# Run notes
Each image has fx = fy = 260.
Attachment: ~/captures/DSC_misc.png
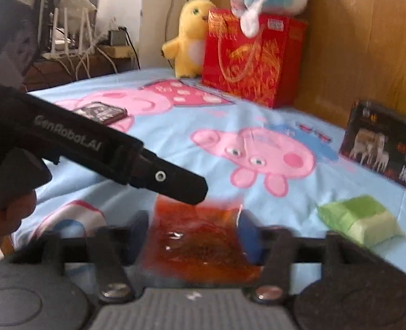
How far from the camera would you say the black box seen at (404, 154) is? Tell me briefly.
264 mm.
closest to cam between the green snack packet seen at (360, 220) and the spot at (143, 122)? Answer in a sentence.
The nearer one is the green snack packet seen at (360, 220).
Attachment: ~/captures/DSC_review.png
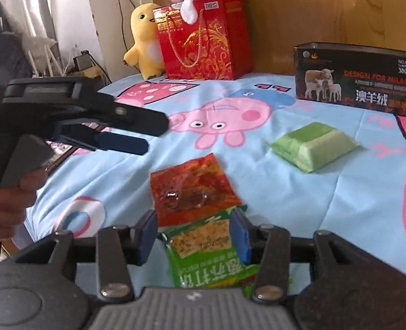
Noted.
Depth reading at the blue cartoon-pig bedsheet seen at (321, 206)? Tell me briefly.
Approximately 182 mm.
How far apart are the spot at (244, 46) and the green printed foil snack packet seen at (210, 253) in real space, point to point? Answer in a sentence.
It's about 524 mm.
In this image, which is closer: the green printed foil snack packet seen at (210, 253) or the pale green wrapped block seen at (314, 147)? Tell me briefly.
Going with the green printed foil snack packet.
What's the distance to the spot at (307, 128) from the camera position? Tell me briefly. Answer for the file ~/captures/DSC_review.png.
247 mm or so.
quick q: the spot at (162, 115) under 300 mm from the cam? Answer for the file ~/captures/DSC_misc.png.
nope
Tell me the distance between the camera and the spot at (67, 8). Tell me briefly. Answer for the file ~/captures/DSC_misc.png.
622 mm or so.
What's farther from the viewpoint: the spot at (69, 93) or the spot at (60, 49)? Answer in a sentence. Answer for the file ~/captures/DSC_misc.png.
It's the spot at (60, 49).
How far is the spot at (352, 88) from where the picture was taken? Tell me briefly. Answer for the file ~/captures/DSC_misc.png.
Around 457 mm.
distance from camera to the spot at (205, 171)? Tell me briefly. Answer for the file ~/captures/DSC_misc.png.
255 mm, roughly.
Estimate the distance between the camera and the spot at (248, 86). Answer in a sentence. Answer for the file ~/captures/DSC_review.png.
That's 467 mm.
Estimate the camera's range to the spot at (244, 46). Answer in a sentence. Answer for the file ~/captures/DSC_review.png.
It's 550 mm away.
